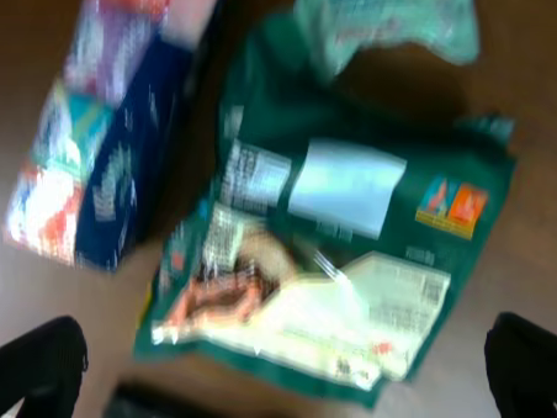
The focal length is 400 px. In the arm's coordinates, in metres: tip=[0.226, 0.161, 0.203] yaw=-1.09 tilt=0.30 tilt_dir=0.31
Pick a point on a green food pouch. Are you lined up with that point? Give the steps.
Green food pouch: at (322, 252)
Going straight down, the gripper lands at: (281, 223)
Error right in the image ≈ 0.023 m
Error up in the image ≈ -0.018 m
Image right, in the arm's axes = (cos(yaw), sin(yaw)) = (cos(-1.09), sin(-1.09)) = (0.462, -0.887)
Image up, in the arm's axes = (-sin(yaw), cos(yaw)) = (0.887, 0.462)
Move = error right × image right + error up × image up = 0.023 × (0.462, -0.887) + (-0.018) × (0.887, 0.462) = (-0.005, -0.029) m
Goal = tip + move = (0.226, 0.161) + (-0.005, -0.029) = (0.221, 0.132) m
Length of the move = √((-0.005)² + (-0.029)²) = 0.029 m
Lined up (within 0.02 m)? 0.029 ≥ 0.02, so no
